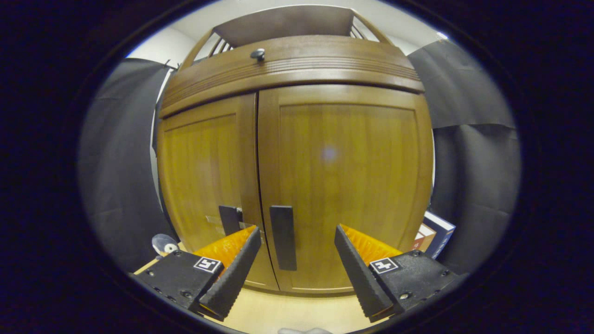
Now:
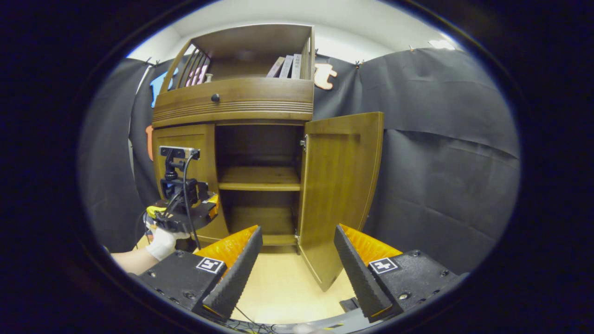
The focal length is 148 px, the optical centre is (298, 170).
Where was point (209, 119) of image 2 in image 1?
[248, 85]
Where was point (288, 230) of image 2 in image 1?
hidden
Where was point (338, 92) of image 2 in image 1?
hidden
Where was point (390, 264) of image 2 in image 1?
on the gripper
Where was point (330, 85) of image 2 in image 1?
hidden
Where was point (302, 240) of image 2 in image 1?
hidden
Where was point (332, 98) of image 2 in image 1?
hidden
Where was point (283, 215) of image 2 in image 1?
hidden
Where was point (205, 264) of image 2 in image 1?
on the gripper
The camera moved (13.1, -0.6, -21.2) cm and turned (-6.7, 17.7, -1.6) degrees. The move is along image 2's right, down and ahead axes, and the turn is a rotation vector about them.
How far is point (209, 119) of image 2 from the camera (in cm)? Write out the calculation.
Match in image 1: (248, 85)
Lens distortion: too large to triangulate
Depth ~ 35.2 cm
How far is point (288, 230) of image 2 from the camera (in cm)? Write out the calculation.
Match in image 1: hidden, so can't triangulate
Depth ~ 63.0 cm
